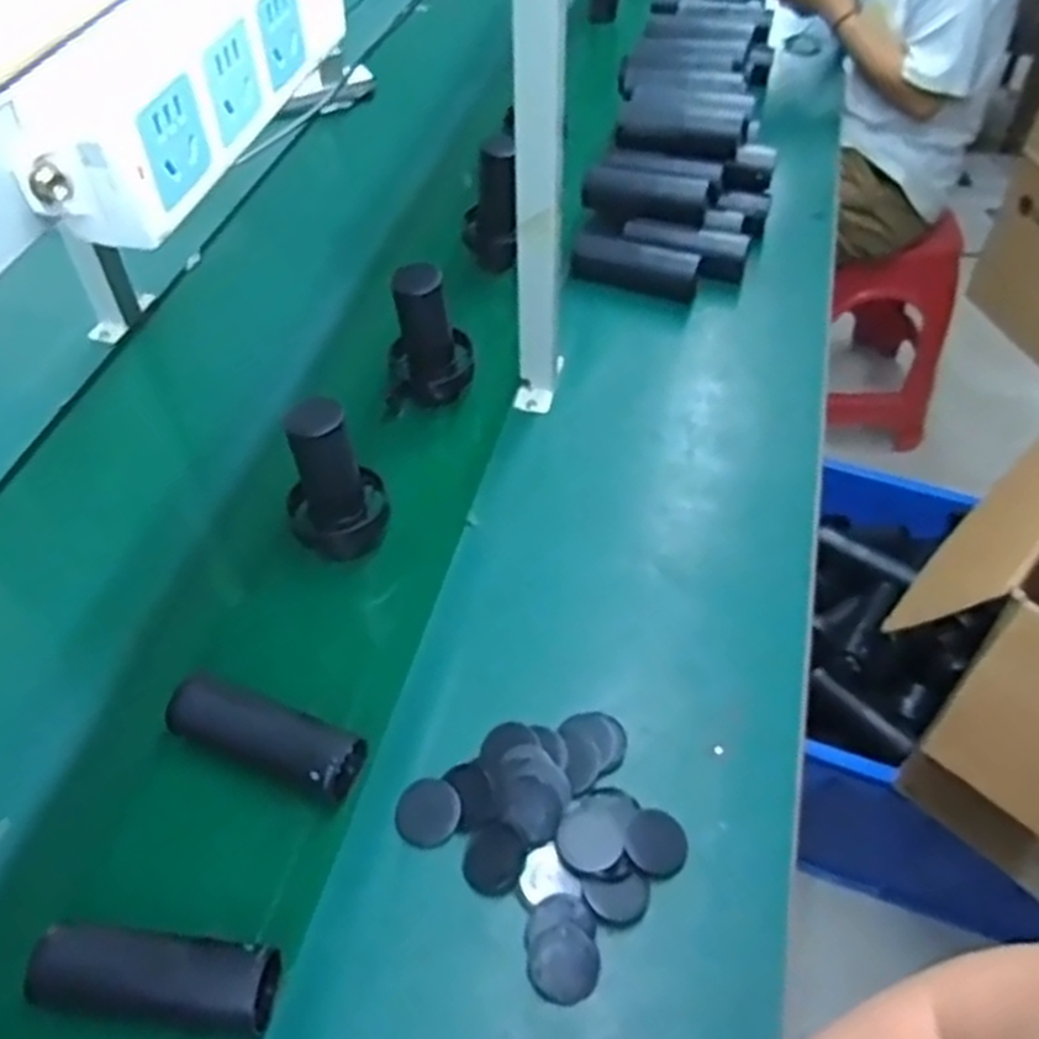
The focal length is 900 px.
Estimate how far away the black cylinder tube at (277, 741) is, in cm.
73.3
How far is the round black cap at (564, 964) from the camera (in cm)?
64.6
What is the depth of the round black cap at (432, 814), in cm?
71.3
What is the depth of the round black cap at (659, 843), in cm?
70.0
